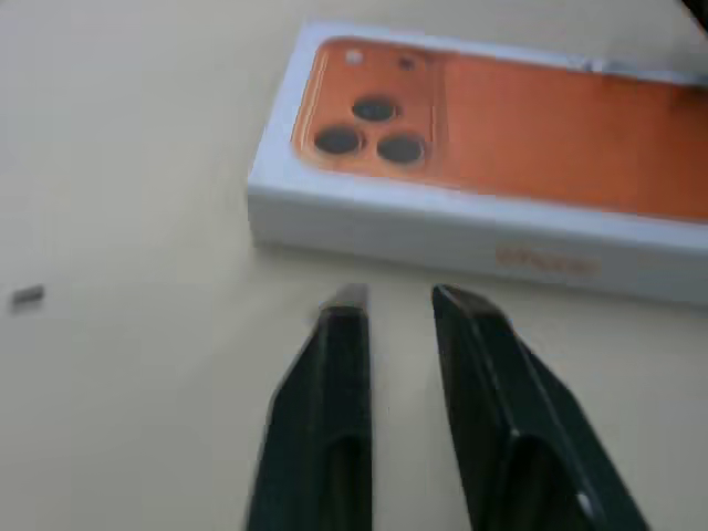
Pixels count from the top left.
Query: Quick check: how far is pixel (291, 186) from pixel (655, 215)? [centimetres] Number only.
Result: 9.8
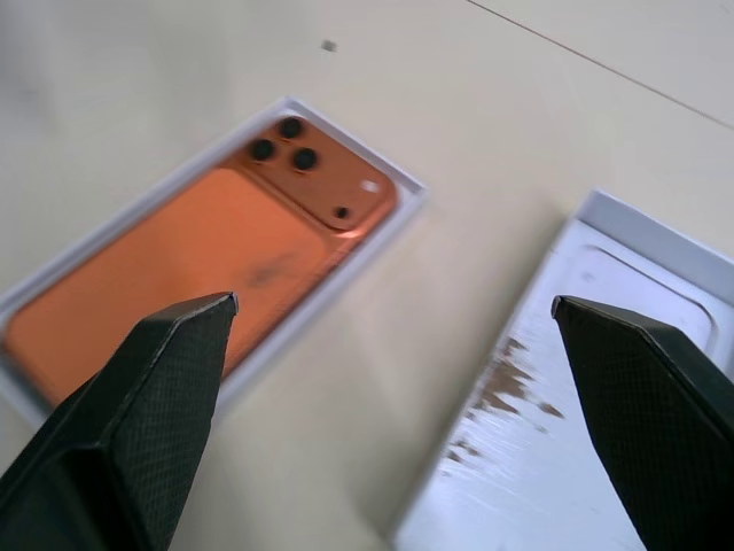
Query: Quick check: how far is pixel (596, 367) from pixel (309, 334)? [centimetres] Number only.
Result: 13.1
